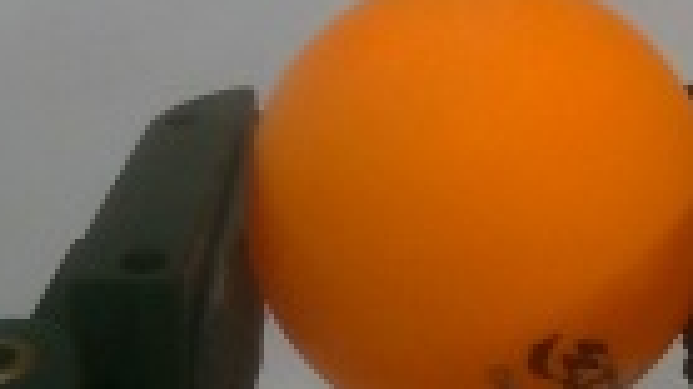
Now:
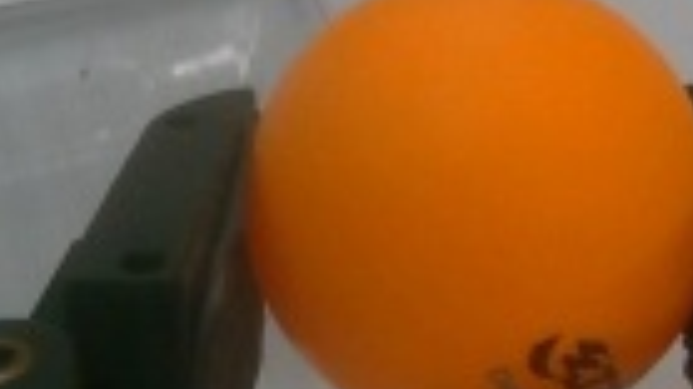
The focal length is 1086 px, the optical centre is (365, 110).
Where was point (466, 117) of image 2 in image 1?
moved
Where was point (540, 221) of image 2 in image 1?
moved
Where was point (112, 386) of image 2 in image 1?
on the gripper
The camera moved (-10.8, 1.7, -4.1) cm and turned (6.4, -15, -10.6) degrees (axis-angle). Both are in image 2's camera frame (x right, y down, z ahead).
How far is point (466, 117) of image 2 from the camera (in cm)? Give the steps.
In image 1: it moved, so can't triangulate
Depth ≈ 7.0 cm
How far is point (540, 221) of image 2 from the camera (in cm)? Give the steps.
In image 1: it moved, so can't triangulate
Depth ≈ 7.1 cm
